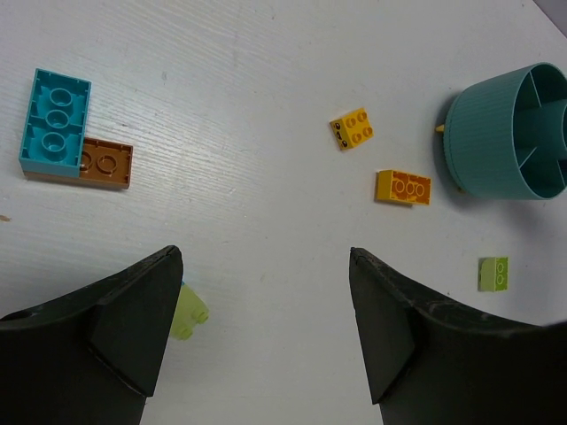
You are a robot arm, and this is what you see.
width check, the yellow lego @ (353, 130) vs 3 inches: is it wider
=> Nope
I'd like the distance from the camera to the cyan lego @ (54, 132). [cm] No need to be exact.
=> 21 centimeters
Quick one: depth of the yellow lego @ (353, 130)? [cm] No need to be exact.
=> 34 centimeters
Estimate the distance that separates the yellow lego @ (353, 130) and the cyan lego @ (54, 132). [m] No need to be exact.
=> 0.25 meters
